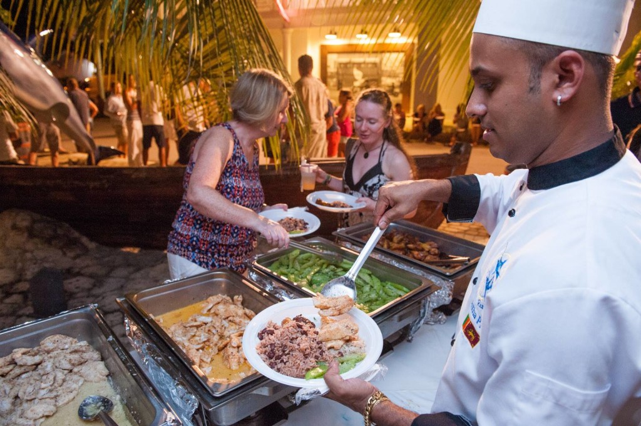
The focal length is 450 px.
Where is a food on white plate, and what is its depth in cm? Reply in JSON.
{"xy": [311, 345], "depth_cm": 77.1}
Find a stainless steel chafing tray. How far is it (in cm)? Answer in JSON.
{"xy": [350, 256], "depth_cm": 128.2}
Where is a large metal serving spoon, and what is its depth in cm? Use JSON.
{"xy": [353, 271], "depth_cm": 95.4}
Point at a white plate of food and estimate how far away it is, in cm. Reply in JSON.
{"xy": [293, 358], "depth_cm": 73.9}
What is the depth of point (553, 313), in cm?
49.6
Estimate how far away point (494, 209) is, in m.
0.918
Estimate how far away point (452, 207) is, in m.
0.945
